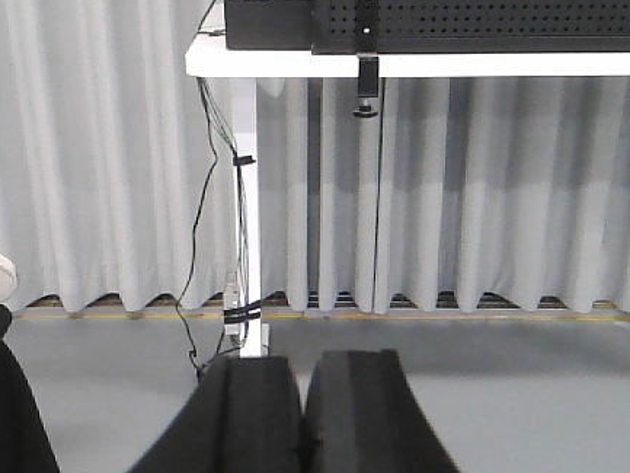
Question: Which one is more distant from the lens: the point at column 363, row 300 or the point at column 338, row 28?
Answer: point at column 363, row 300

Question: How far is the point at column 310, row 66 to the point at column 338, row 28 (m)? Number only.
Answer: 0.065

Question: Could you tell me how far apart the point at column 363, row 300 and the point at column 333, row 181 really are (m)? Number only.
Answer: 0.354

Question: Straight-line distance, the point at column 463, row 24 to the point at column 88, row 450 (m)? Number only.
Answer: 1.104

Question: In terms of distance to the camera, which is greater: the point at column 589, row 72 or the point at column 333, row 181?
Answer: point at column 333, row 181

